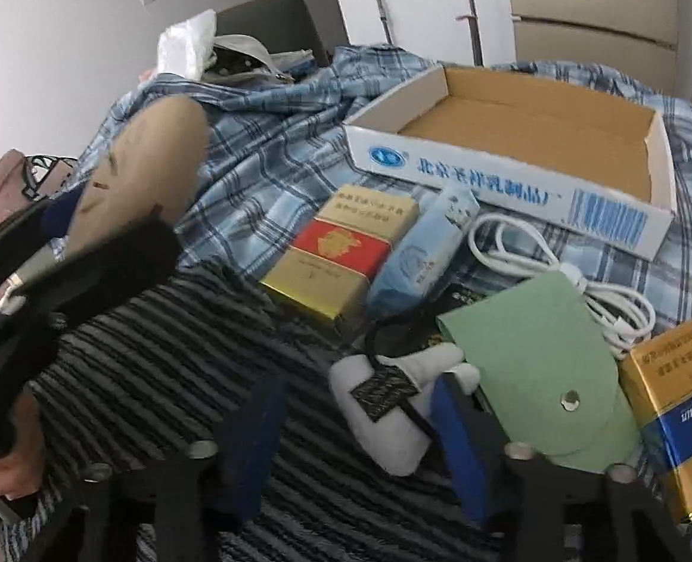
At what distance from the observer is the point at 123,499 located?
5.9 cm

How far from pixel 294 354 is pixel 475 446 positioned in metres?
0.10

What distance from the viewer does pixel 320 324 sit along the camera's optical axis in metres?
0.19

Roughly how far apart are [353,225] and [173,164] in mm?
134

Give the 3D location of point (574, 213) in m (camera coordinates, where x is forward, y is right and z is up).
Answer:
(0.191, 0.140, 0.042)

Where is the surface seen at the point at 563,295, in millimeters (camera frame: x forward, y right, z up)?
(149, 101, -6)

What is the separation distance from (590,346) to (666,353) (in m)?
0.04

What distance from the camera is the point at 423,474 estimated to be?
11.9 cm

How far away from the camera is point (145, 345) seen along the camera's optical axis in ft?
0.53

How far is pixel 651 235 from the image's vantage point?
0.524 feet

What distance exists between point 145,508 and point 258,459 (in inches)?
1.23

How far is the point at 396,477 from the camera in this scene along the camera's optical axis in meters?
0.12

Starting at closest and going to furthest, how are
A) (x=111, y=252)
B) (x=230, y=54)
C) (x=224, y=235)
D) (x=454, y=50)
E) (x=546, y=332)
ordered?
(x=111, y=252) < (x=546, y=332) < (x=224, y=235) < (x=230, y=54) < (x=454, y=50)

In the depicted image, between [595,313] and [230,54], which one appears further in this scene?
[230,54]

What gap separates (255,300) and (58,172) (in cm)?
50.1

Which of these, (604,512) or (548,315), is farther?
(548,315)

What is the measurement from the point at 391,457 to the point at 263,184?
0.28 m

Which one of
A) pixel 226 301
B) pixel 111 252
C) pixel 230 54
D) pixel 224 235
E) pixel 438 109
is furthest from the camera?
pixel 230 54

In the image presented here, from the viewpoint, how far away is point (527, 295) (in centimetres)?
15.1

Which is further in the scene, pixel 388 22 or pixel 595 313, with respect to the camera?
pixel 388 22

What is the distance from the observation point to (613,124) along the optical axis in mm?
264

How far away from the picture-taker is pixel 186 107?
9.6cm

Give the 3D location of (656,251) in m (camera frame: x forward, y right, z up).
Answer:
(0.164, 0.189, 0.019)
